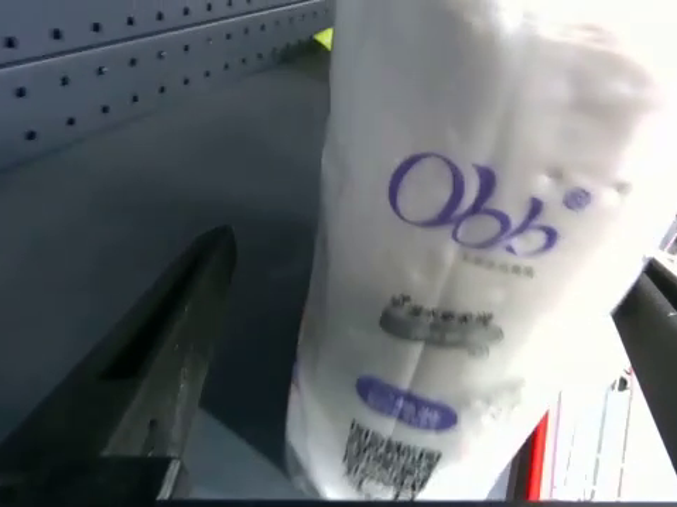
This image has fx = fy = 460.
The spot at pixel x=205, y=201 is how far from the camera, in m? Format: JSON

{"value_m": 0.274}

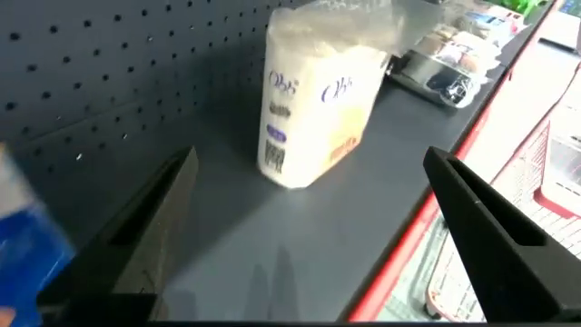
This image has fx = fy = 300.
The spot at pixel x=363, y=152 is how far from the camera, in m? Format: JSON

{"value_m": 0.397}

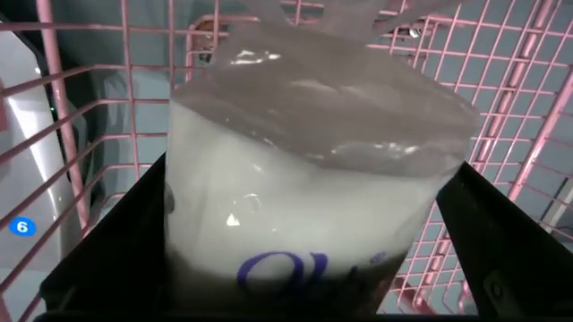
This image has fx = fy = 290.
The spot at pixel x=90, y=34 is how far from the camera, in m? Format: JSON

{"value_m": 0.653}

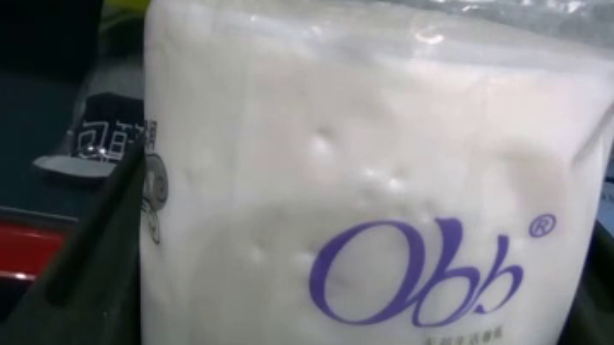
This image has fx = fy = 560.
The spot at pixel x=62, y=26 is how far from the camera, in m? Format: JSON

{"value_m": 0.469}

